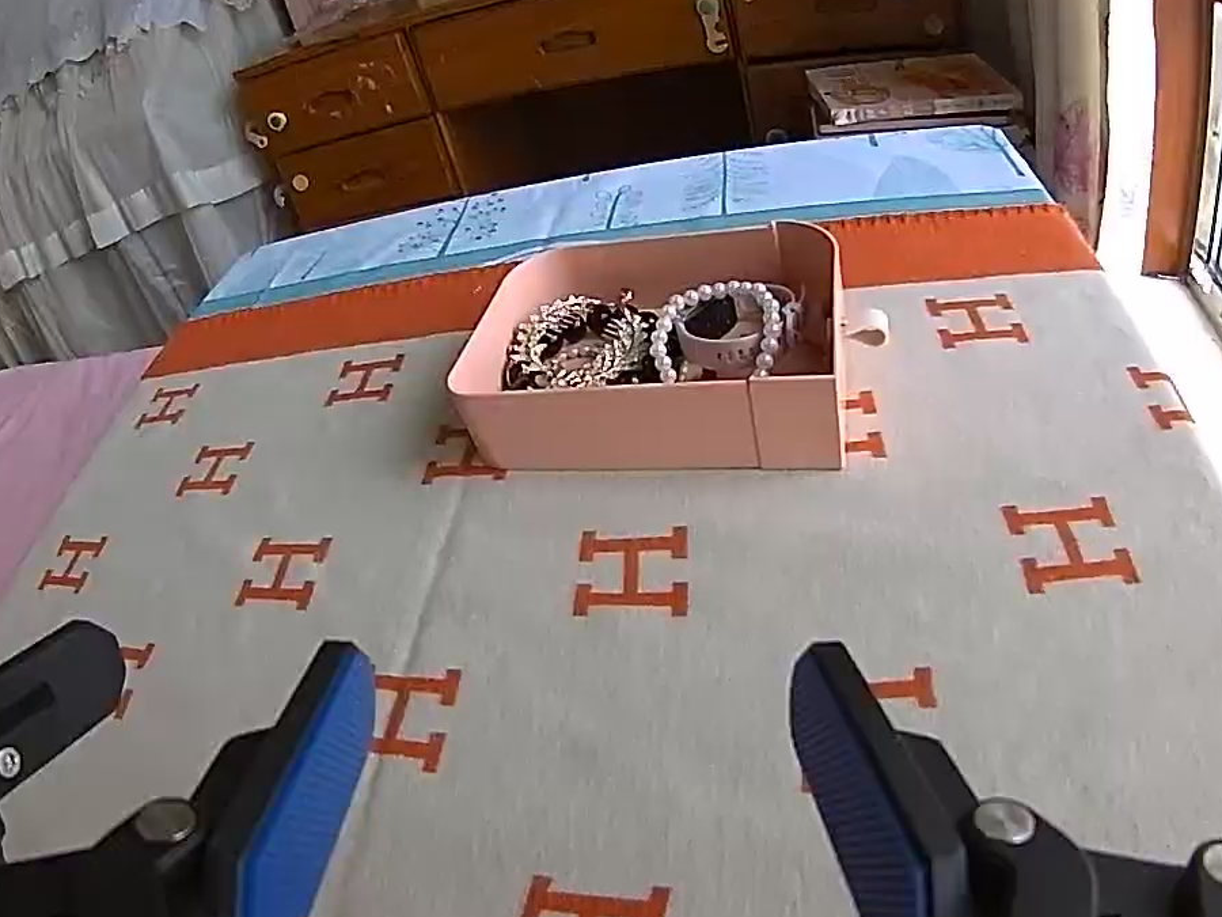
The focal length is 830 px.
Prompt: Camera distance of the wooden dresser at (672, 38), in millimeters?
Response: The wooden dresser at (672, 38) sits about 1116 millimeters away.

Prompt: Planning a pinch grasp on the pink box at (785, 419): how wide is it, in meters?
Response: About 0.183 meters, judging by the image.

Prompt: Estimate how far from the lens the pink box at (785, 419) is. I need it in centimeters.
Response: I'd say 32.8 centimeters.

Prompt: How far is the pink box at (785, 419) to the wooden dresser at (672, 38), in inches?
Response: Approximately 38.6 inches.

